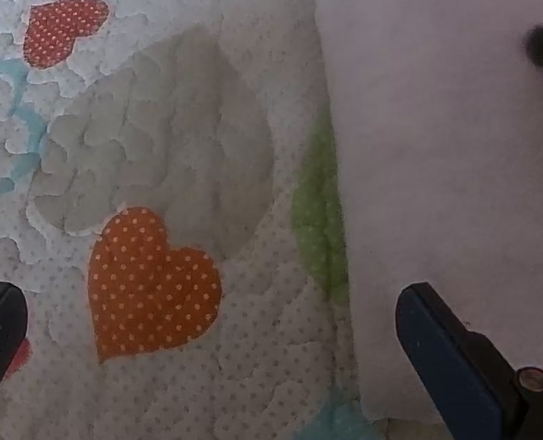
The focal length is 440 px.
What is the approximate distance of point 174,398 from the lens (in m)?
0.148

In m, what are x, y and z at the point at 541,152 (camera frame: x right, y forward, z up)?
(0.109, 0.149, 0.022)

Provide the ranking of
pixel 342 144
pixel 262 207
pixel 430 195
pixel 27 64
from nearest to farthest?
pixel 430 195 < pixel 342 144 < pixel 262 207 < pixel 27 64

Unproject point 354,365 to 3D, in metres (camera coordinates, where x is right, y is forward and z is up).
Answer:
(0.032, 0.159, -0.056)

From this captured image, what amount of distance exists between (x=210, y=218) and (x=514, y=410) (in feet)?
0.452

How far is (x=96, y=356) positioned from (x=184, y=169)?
88 millimetres

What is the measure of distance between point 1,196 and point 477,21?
23.7 centimetres

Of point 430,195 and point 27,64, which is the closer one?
point 430,195

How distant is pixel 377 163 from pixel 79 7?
208 mm

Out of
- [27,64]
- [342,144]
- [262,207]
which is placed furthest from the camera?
[27,64]

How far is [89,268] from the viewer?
0.165 metres

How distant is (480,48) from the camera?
0.534 ft

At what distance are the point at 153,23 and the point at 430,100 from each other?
16.1 cm

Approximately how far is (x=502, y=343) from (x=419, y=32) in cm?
12.3

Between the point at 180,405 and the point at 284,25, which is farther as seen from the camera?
the point at 284,25

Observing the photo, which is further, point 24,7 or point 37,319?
point 24,7

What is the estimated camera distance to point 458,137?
146 mm

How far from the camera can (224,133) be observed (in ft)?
0.642

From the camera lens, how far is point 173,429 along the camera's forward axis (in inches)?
5.64

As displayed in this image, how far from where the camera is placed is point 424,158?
0.468 feet

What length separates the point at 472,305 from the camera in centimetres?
12.8

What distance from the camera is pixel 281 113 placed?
202 mm

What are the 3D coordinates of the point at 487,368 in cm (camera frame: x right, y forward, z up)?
(4.4, 7.7, -3.1)
